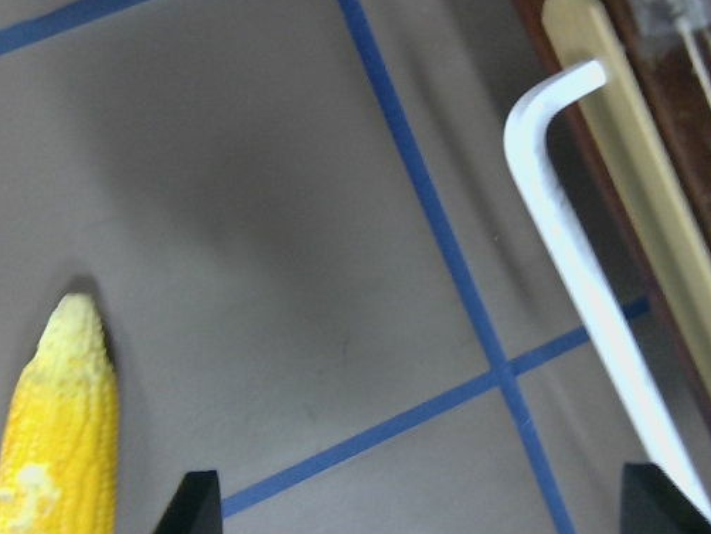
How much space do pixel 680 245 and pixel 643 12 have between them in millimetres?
71

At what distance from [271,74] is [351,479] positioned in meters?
0.206

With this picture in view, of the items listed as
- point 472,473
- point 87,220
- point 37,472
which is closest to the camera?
point 37,472

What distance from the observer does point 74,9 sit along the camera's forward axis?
28.2 cm

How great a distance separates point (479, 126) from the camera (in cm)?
32.4

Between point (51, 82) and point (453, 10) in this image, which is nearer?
point (51, 82)

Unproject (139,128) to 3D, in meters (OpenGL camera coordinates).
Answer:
(-0.097, 0.062, -0.294)

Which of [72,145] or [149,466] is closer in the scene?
[72,145]

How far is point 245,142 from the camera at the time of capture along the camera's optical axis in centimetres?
30.4

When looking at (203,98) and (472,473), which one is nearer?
(203,98)

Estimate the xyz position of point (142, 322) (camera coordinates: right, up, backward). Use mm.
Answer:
(-99, -26, -309)

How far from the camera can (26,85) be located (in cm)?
28.3

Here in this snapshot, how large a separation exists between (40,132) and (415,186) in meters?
0.172

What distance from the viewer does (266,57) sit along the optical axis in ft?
0.983

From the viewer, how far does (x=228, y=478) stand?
1.080 feet

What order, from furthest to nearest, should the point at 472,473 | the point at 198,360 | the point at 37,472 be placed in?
the point at 472,473, the point at 198,360, the point at 37,472

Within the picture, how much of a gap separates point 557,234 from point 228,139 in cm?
17.4

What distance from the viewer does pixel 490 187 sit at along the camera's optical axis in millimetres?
331

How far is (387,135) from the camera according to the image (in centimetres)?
31.6

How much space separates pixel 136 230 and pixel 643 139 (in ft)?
0.719

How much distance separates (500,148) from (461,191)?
0.030m

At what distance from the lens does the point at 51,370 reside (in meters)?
0.279

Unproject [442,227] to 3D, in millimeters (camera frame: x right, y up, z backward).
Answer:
(44, 20, -329)
